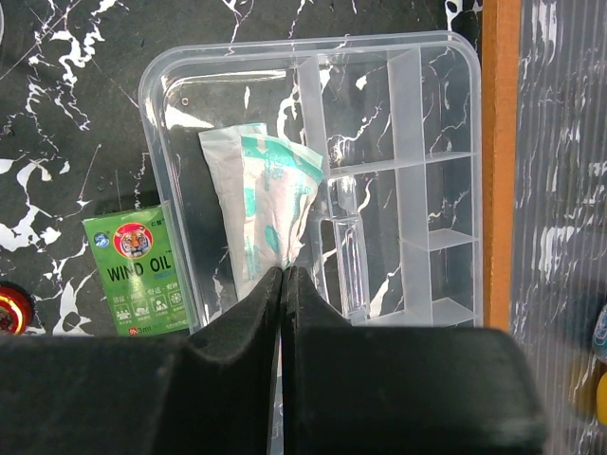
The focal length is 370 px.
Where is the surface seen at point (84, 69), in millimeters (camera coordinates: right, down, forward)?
(-92, -68, 154)

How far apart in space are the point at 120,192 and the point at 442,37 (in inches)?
6.42

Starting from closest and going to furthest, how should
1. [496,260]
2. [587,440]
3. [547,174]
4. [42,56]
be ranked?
[42,56]
[496,260]
[547,174]
[587,440]

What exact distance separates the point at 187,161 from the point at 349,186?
8.2cm

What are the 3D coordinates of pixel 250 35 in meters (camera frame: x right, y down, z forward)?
(-0.025, -0.090, 0.170)

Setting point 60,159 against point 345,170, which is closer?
point 60,159

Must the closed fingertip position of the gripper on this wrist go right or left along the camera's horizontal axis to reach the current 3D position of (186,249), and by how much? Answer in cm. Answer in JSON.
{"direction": "left", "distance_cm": 4.4}

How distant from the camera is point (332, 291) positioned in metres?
0.21

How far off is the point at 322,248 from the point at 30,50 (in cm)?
15.4

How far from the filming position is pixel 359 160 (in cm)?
19.8

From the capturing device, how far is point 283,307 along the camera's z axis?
0.10 meters

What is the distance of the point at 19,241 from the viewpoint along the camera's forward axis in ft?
0.52

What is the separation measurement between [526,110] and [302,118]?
0.447 feet

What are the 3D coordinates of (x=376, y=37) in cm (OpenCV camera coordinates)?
(3.2, -8.6, 16.4)

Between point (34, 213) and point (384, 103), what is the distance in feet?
0.57

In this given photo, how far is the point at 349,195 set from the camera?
19.8 centimetres

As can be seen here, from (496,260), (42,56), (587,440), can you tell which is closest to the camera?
(42,56)

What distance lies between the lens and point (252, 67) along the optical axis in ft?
0.57

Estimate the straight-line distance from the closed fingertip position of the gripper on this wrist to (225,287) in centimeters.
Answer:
5.3

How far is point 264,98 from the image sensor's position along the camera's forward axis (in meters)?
0.18

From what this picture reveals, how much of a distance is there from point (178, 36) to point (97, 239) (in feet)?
0.31

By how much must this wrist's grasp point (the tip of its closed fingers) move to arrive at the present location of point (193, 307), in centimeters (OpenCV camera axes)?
(-4.2, 1.8, 1.8)

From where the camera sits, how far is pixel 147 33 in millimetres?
158

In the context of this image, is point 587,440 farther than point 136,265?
Yes

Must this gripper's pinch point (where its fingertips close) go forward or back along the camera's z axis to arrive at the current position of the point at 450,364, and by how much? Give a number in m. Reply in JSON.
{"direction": "back", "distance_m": 0.117}

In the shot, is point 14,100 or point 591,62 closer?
point 14,100

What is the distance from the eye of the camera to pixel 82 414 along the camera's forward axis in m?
0.03
